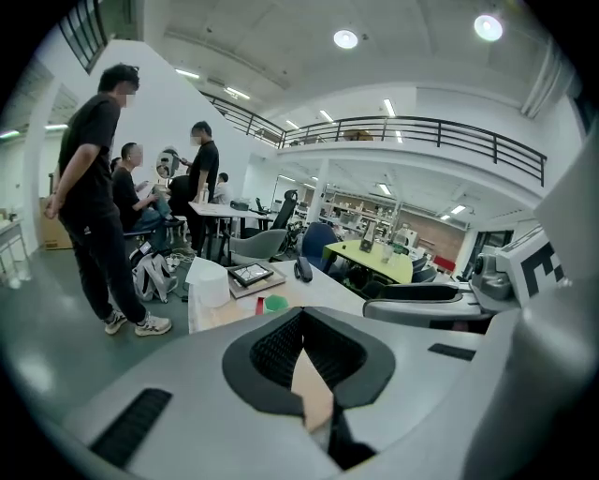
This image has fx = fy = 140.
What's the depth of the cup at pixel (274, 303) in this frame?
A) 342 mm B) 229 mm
A)

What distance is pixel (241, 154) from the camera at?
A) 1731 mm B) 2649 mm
B)

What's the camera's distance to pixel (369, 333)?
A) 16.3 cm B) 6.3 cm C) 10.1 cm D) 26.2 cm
B)

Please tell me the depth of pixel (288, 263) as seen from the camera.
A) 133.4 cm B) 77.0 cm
B)

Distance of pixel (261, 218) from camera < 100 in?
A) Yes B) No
A)

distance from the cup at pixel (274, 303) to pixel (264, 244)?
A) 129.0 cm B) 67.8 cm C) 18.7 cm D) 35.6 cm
B)

